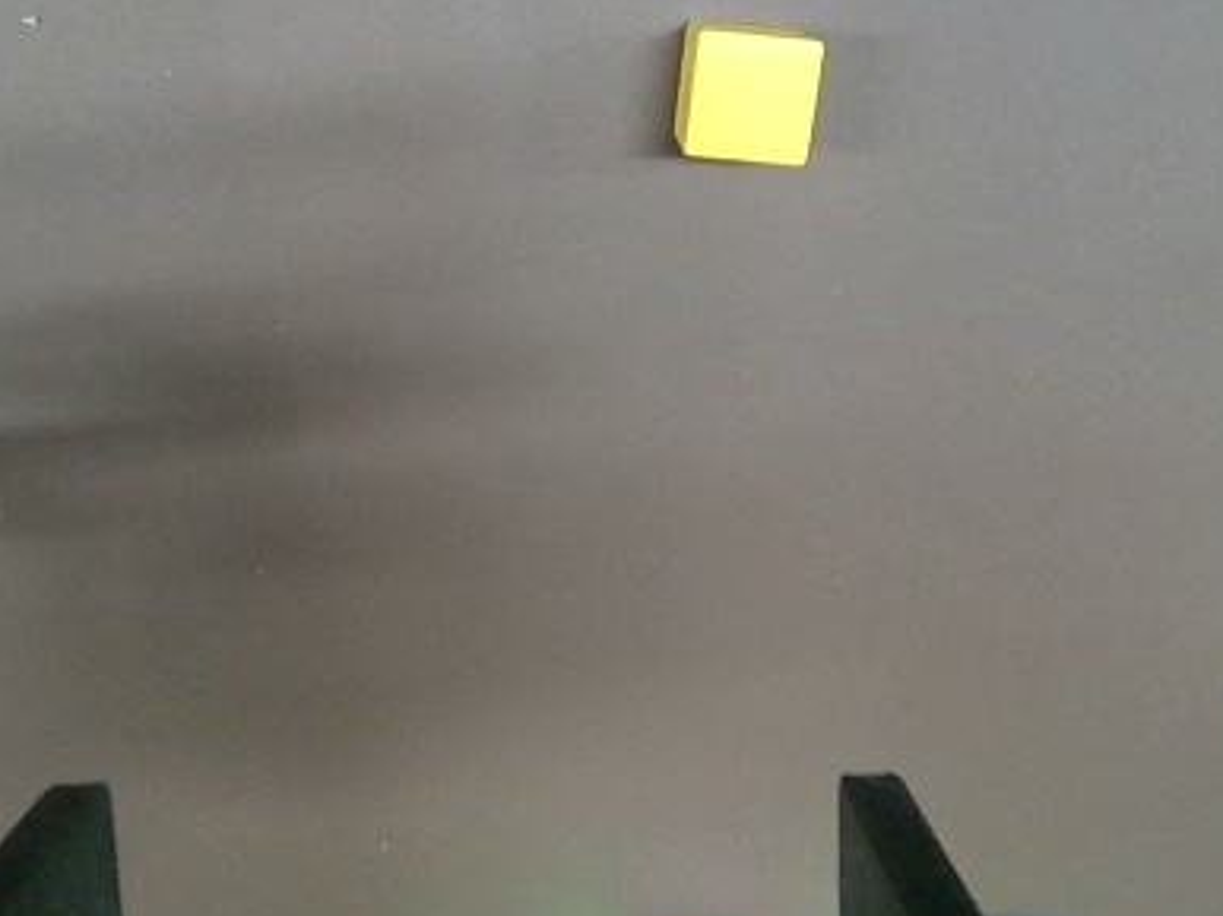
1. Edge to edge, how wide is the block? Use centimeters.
5.6
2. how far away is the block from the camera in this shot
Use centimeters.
48.0
